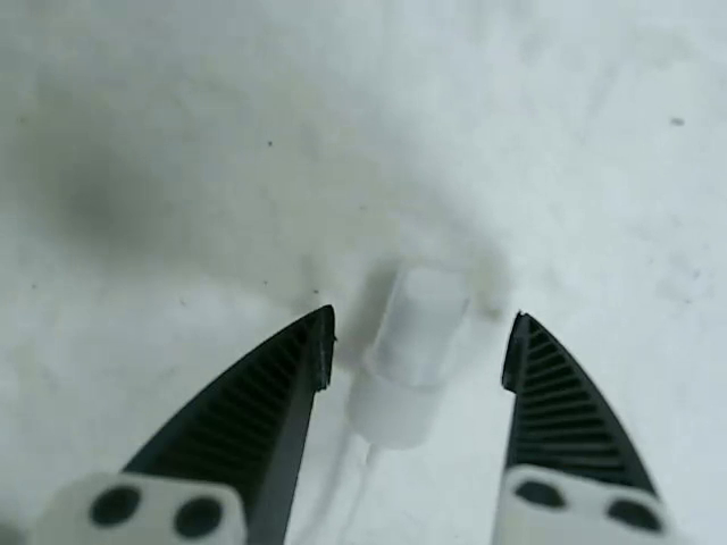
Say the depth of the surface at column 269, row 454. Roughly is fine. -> Looks like 85 mm.
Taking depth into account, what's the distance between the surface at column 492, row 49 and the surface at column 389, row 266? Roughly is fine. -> Best guess: 51 mm.
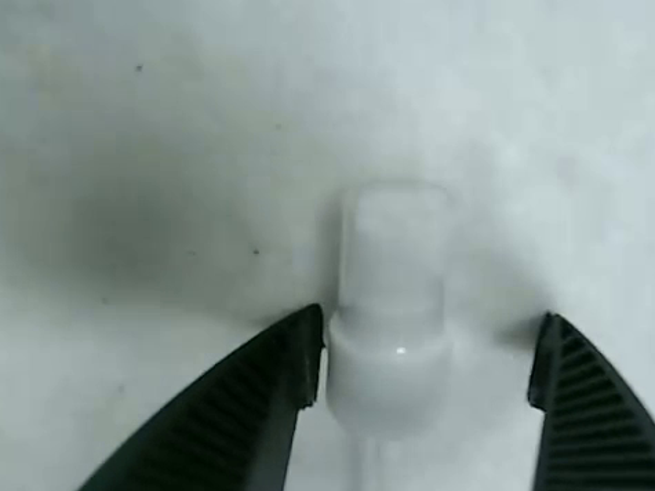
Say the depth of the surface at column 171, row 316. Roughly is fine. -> Looks like 124 mm.
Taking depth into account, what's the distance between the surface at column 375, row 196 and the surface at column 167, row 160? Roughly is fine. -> Best guess: 36 mm.
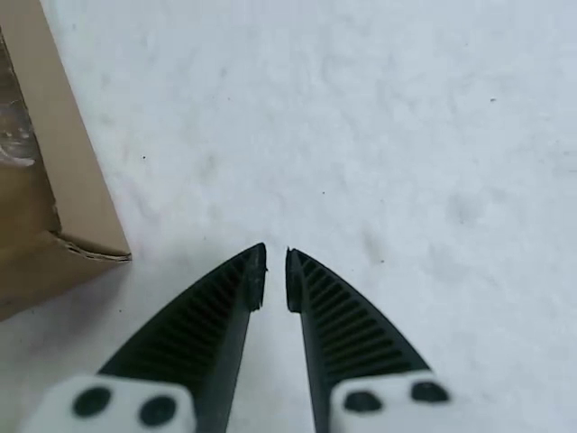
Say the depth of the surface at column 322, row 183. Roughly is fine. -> Looks like 170 mm.
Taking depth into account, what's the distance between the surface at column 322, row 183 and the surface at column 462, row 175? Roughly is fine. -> Best guess: 58 mm.
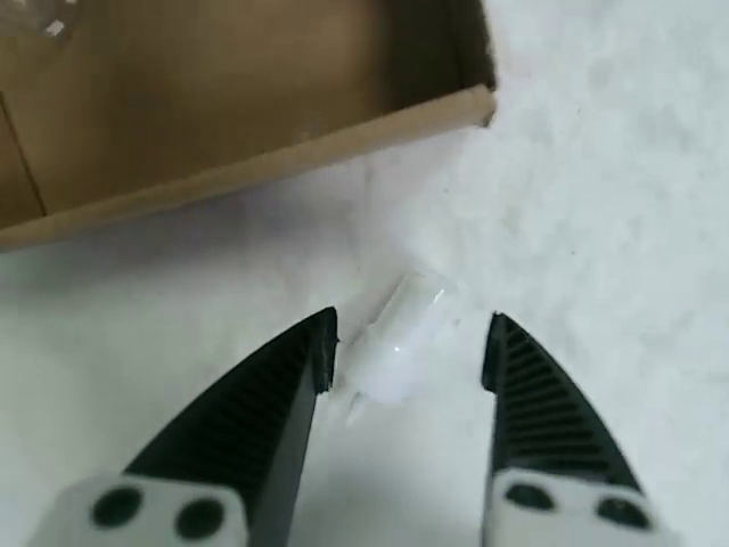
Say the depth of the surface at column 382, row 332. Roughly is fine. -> Looks like 172 mm.
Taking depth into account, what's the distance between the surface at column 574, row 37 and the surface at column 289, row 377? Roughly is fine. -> Best guess: 121 mm.
